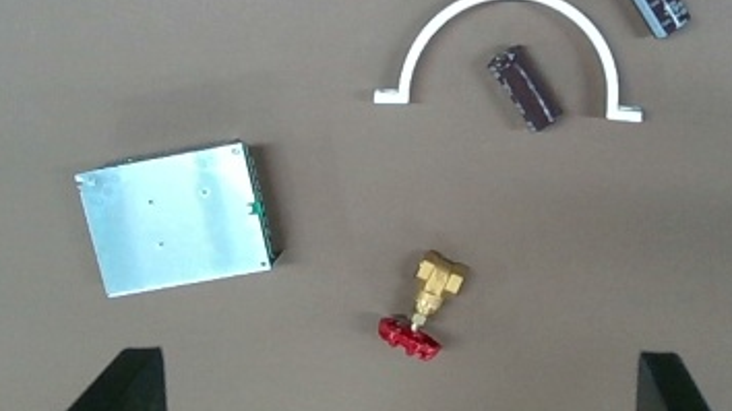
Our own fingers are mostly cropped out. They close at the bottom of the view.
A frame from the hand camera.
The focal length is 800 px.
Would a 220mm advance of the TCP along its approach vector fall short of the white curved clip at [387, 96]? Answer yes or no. yes
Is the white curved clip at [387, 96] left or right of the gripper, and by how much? Estimate: 37mm left.
